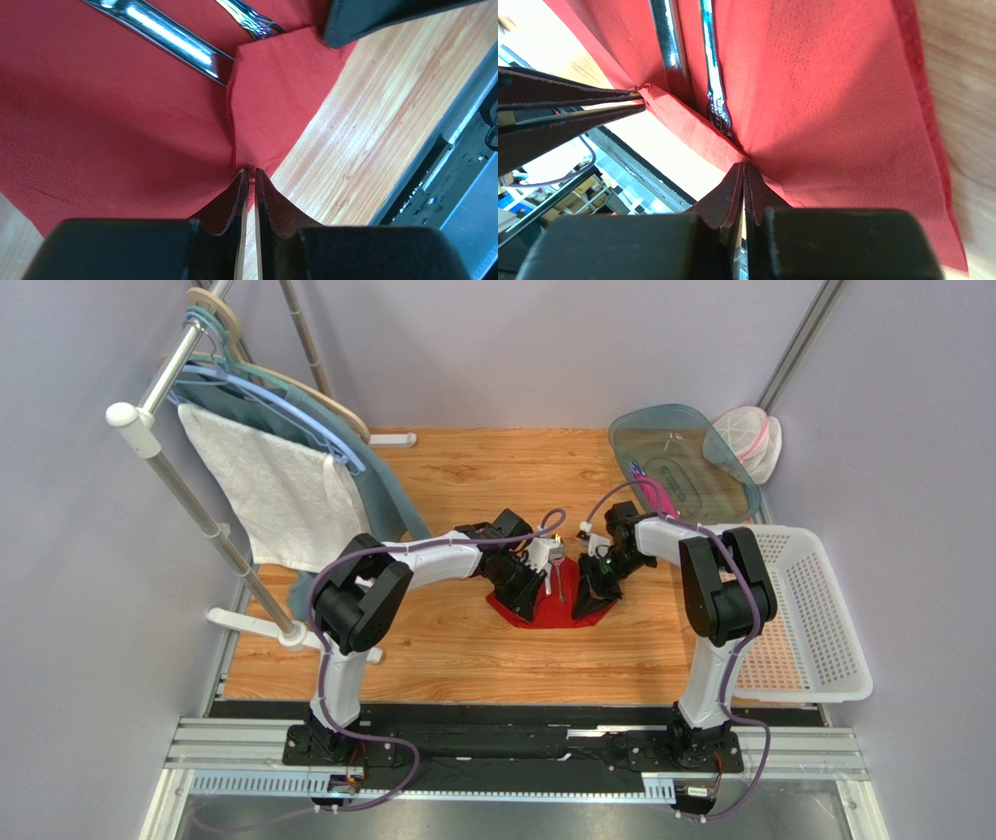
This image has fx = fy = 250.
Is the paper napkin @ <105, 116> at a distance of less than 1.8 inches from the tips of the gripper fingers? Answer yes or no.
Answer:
no
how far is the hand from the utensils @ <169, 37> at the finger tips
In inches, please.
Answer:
3.3 inches
